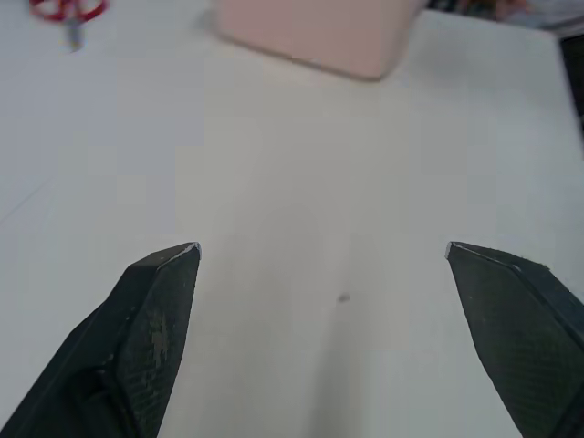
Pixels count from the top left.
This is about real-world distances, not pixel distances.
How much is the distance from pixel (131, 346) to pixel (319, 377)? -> 14.5 cm
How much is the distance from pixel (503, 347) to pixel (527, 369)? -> 0.8 cm
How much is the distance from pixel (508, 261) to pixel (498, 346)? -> 1.8 cm
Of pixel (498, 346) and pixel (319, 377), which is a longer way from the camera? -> Pixel (319, 377)
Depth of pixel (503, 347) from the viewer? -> 7.5 cm
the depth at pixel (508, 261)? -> 7.6 cm
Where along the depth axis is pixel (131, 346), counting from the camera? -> 5.9 cm
